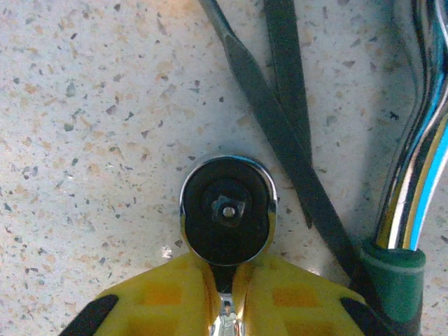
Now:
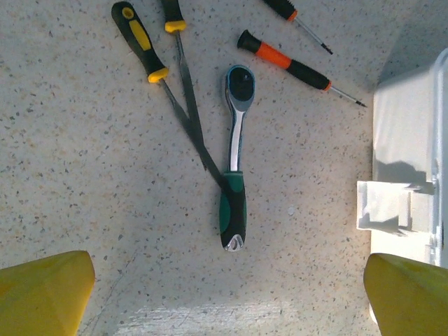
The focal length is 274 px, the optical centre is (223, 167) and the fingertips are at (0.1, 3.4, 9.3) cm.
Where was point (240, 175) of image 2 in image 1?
[416, 272]
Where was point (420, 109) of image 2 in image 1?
out of view
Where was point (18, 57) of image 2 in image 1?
out of view
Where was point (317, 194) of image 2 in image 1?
out of view
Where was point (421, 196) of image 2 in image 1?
out of view
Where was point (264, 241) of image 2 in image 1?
out of view
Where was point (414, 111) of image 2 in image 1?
out of view
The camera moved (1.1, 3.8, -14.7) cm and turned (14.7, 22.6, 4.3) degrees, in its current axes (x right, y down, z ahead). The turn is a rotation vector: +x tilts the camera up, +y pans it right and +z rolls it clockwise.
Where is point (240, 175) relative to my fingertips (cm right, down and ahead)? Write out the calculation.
In image 1: (416, 272)
Lens distortion: small
Corrected for the turn = (416, 272) rotated by (-14.7, -22.6, -4.3) degrees = (306, 324)
Disparity in y = 324 − 175 = 149 px
Pixels from centre = 324 − 167 = 157 px
Depth = (focal length × move down − pixels from centre × move ahead) ÷ disparity = (274 × 3.8 − 157 × (-14.7)) ÷ 149 = (1041.2 − (-2307.9)) ÷ 149 = 3349.1 ÷ 149 = 22.5 cm
Right of the camera = (x − centre x) × depth ÷ focal length = (240 − 223) × 22.5 ÷ 274 = 1.4 cm
Down from the camera = (y − centre y) × depth ÷ focal length = (175 − 167) × 22.5 ÷ 274 = 0.7 cm
From the fingertips = (right, down, depth) − fingertips = (1.4, 0.7, 22.5) − (0.1, 3.4, 9.3) = (1.3, -2.7, 13.2) cm
Between the fingers? no
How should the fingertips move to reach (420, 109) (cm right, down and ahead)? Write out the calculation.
In image 1: out of view, so can't triangulate
Estimated depth ≈ 22.5 cm
Right of the camera ≈ 16.4 cm
Down from the camera ≈ -4.8 cm
From the fingertips = (right, down, depth) − fingertips = (16.4, -4.8, 22.5) − (0.1, 3.4, 9.3) = (16.3, -8.2, 13.2) cm
Between the fingers? no
